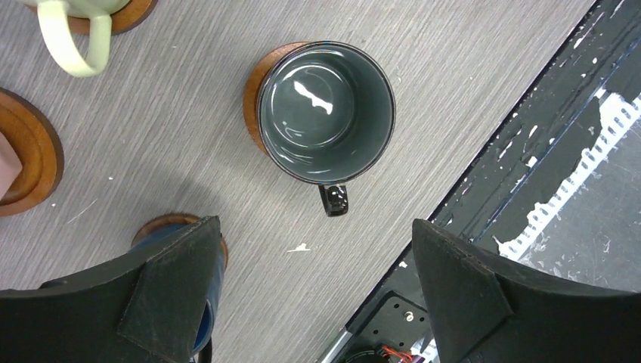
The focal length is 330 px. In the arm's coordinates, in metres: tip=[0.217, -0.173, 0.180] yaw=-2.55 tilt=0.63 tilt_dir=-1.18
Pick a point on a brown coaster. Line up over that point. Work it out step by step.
Brown coaster: at (27, 130)
Where the gripper would land: (300, 183)
Gap right in the image: about -0.213 m
Gap up in the image: about 0.030 m
Image right, in the arm's axes = (cos(yaw), sin(yaw)) = (cos(-2.55), sin(-2.55)) = (-0.830, -0.558)
Image up, in the arm's axes = (-sin(yaw), cos(yaw)) = (0.558, -0.830)
Move = gap right * image right + gap up * image up = -0.213 * (-0.830, -0.558) + 0.030 * (0.558, -0.830) = (0.194, 0.094) m
New position = tip + move = (0.217, -0.173) + (0.194, 0.094) = (0.411, -0.079) m
Distance to move = sqrt(0.194^2 + 0.094^2) = 0.216 m
Already lined up (within 0.02 m)? 0.216 >= 0.02, so no
